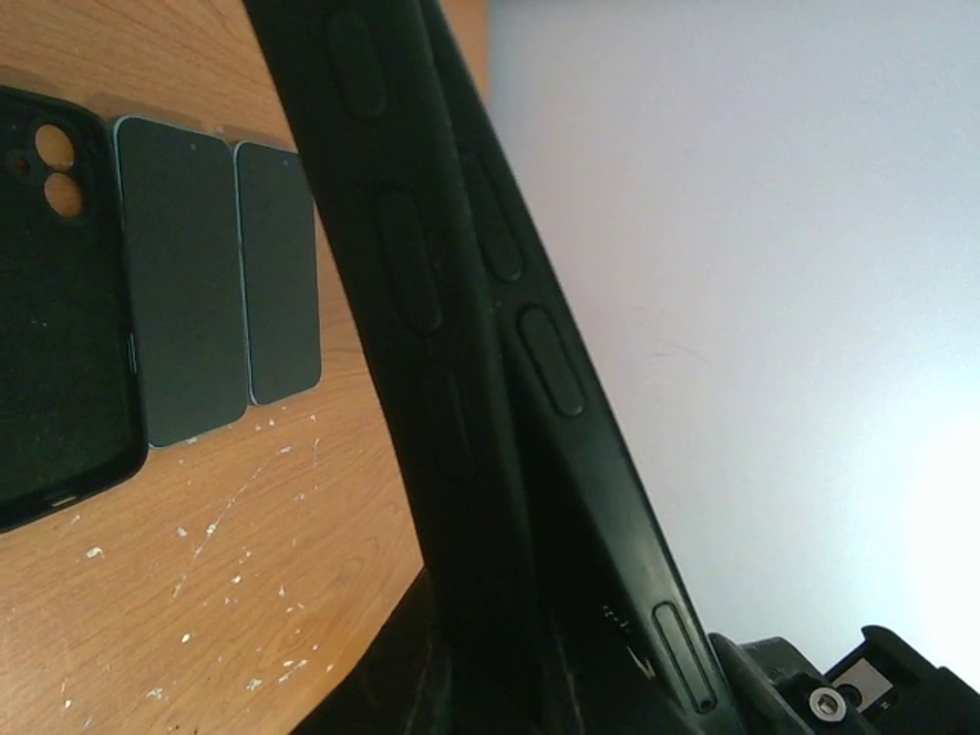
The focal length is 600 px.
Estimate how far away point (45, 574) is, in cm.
23.1
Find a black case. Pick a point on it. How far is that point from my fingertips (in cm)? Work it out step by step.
Where the fingertips would meet: pixel (493, 588), depth: about 9.5 cm
Black case: pixel (72, 437), depth: about 23.4 cm
Forward = object depth - fingertip depth = 23.4 - 9.5 = 13.9 cm
Right of the fingertips: about -16.4 cm
Down from the fingertips: about -0.8 cm
Straight-line distance = sqrt(forward^2 + right^2 + down^2) = sqrt(13.9^2 + (-16.4)^2 + (-0.8)^2) = 21.5 cm
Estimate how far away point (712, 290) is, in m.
0.762
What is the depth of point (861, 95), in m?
0.675
